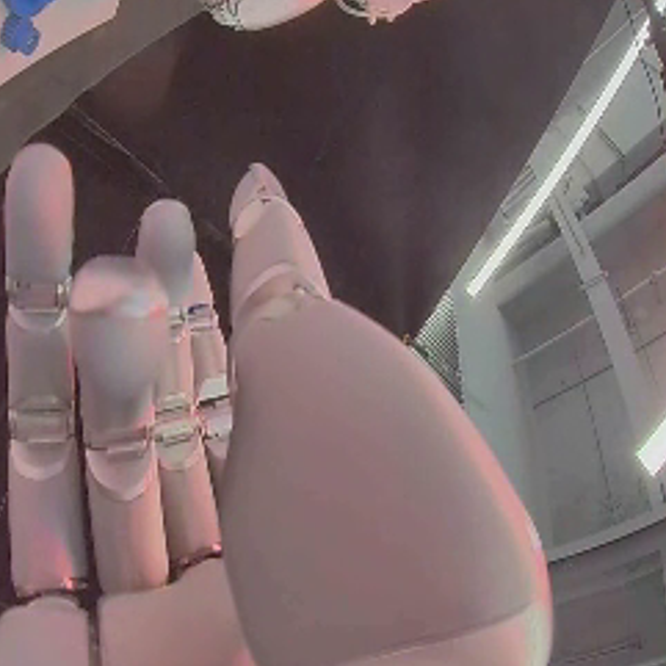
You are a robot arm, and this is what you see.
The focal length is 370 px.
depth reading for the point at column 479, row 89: 2.9 feet.
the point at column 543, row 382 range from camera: 8.1 feet.
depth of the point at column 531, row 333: 8.8 feet.
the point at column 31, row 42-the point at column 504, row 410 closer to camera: The point at column 31, row 42.
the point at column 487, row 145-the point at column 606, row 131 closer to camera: The point at column 487, row 145.
